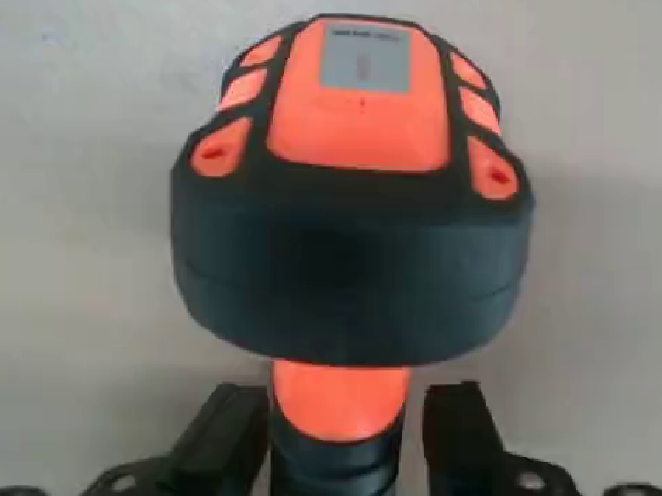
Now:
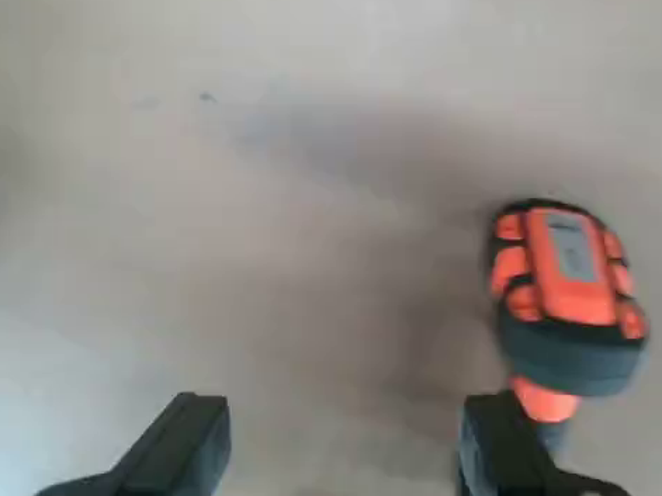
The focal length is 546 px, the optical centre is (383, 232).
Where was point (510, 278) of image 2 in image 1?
[219, 116]
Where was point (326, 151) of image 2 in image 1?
out of view
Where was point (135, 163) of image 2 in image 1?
out of view
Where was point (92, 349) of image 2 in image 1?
out of view
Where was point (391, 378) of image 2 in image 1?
[138, 393]
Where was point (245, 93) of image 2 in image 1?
out of view
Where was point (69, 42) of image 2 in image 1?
out of view
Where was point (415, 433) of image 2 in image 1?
hidden
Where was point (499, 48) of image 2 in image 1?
out of view
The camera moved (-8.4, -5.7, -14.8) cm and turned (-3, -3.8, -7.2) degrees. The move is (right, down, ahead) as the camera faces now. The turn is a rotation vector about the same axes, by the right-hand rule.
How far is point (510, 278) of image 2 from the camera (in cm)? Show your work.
Same point in image 1: (219, 116)
Lens distortion: small
Without the rotation = (219, 116) rotated by (3, 3.8, 7.2) degrees = (273, 71)
Shift in x = 273 - 510 = -237 px
Pixels from centre = 273 - 383 = -110 px
Depth = (focal length · move right - pixels from centre · move ahead) / shift = (546 · (-8.4) - (-110) · (-14.8)) / (-237) = (-4586.4 - 1628) / (-237) = -6214.4 / (-237) = 26.2 cm
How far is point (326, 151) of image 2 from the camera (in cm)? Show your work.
Same point in image 1: out of view, so can't triangulate
Estimated depth ≈ 30.8 cm
